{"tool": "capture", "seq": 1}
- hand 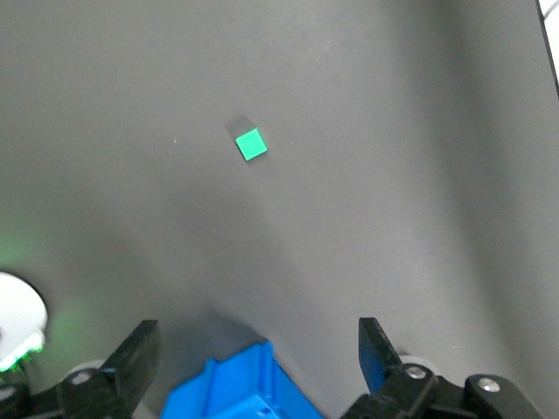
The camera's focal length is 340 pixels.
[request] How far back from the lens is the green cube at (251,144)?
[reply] 50.3 cm
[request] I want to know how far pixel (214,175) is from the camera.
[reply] 55.1 cm
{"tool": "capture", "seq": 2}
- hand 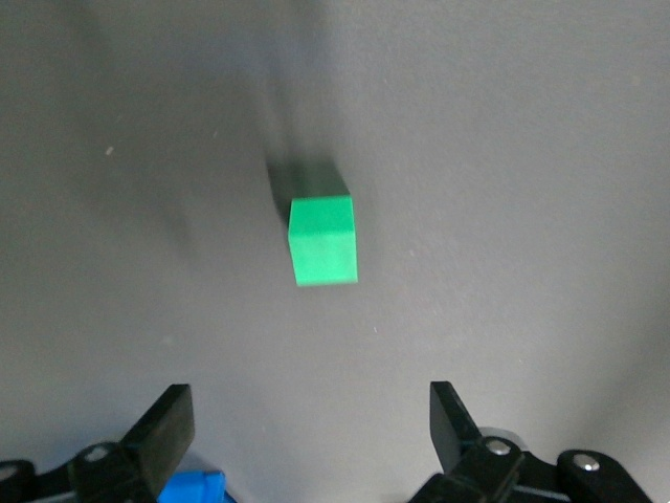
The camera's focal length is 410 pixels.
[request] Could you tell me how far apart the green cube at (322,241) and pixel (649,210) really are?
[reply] 20.1 cm
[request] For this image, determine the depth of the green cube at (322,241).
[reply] 21.4 cm
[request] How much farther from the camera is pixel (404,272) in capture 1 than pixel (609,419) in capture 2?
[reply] 19.4 cm
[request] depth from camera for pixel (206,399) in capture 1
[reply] 58.4 cm
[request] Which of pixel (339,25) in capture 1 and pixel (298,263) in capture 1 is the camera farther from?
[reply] pixel (298,263) in capture 1
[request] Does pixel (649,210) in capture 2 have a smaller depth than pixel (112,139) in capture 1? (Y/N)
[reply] Y
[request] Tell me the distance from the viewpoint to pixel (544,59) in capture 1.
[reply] 49.9 cm
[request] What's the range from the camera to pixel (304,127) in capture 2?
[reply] 20.6 cm
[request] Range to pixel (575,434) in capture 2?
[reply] 43.9 cm
